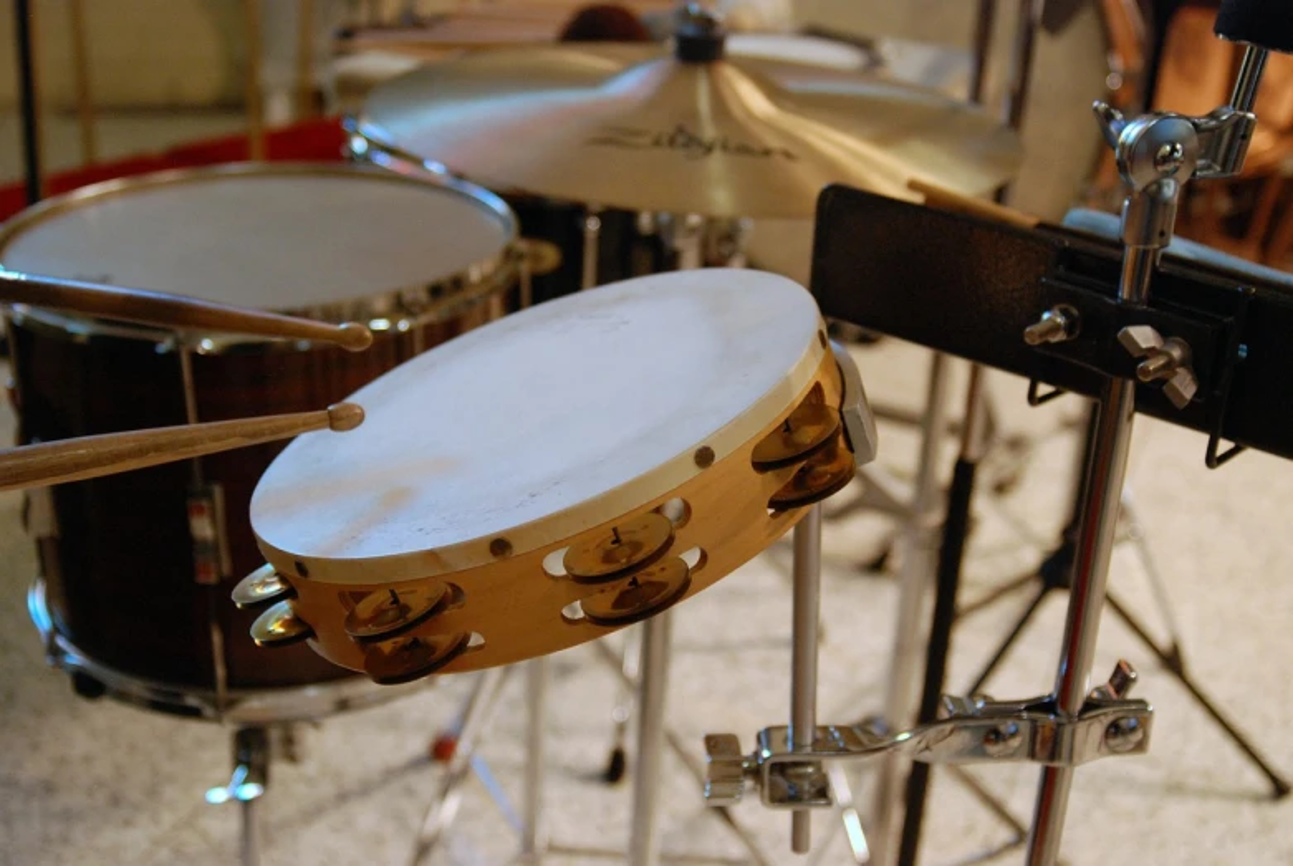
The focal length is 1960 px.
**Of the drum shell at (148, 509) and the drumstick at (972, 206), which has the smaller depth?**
drumstick

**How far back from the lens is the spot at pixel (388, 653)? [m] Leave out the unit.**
0.97

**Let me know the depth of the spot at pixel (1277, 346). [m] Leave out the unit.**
0.98

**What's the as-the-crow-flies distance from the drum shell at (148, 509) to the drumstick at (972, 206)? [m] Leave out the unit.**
0.58

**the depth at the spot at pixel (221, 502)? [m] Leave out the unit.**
1.29

